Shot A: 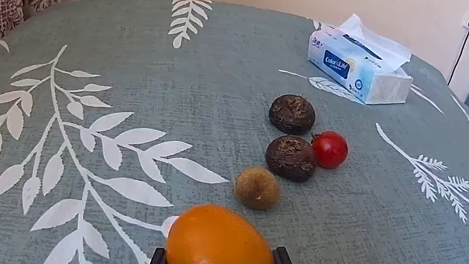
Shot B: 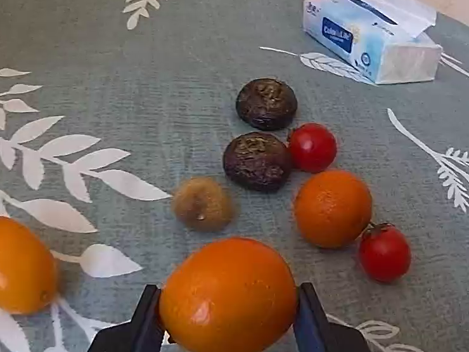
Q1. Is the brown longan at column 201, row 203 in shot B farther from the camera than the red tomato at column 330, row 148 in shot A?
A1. no

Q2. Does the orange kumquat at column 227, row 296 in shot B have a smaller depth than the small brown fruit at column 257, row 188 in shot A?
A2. yes

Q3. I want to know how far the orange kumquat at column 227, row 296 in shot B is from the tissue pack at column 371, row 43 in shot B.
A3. around 0.290 meters

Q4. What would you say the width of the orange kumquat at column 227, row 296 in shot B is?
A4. around 0.040 meters

